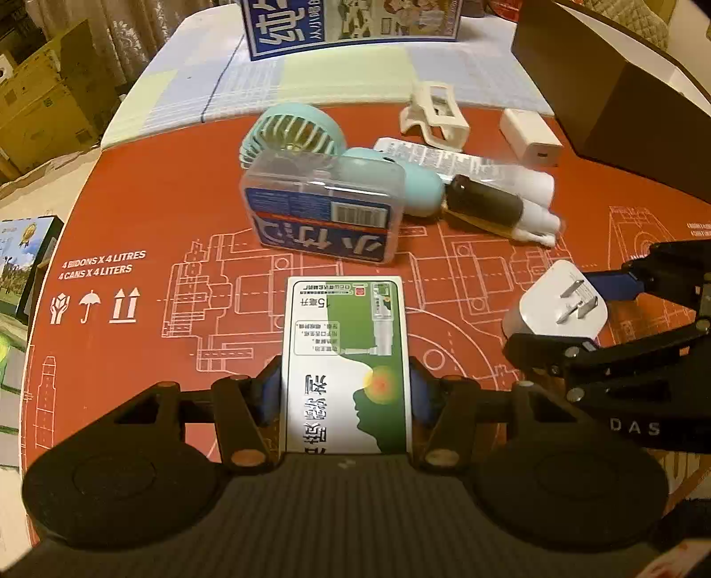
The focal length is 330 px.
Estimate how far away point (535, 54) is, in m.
0.29
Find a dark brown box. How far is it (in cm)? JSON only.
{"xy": [589, 73], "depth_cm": 20.1}
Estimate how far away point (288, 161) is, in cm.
16.4
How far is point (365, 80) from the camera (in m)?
0.29
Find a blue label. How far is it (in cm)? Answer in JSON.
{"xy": [300, 221], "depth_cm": 17.2}
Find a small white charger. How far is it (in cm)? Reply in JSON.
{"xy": [532, 139], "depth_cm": 22.4}
